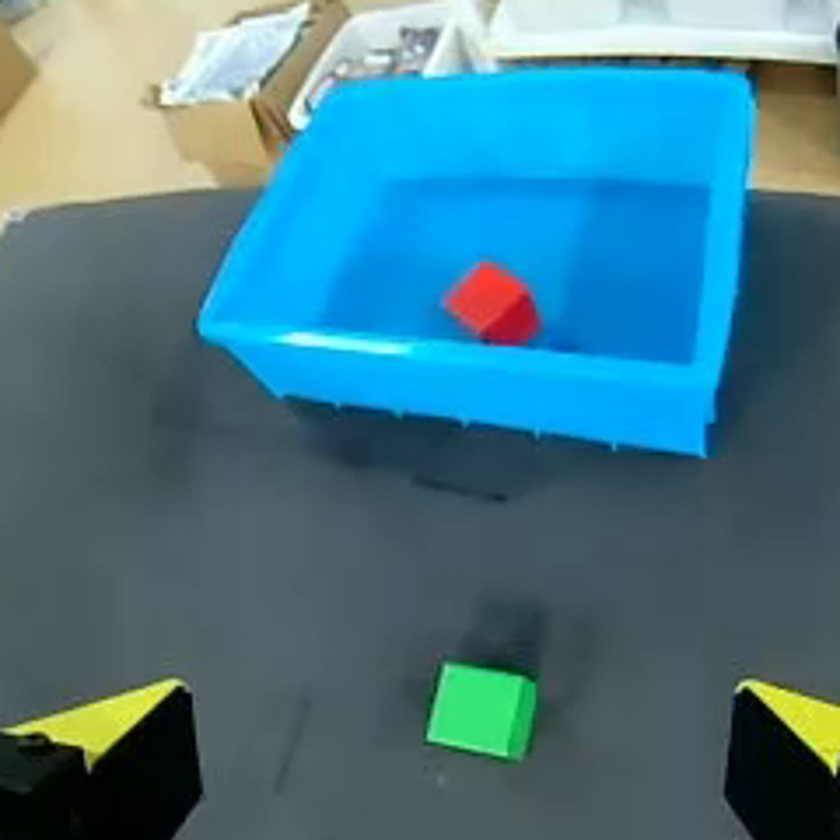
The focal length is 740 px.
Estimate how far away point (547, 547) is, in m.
0.298
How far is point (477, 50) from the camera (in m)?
1.451
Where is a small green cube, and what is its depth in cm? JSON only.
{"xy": [484, 705], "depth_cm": 24.7}
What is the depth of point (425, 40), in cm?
149.4
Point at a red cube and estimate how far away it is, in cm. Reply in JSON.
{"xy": [491, 302], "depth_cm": 32.1}
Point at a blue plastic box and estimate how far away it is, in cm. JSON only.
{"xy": [593, 180], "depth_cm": 37.5}
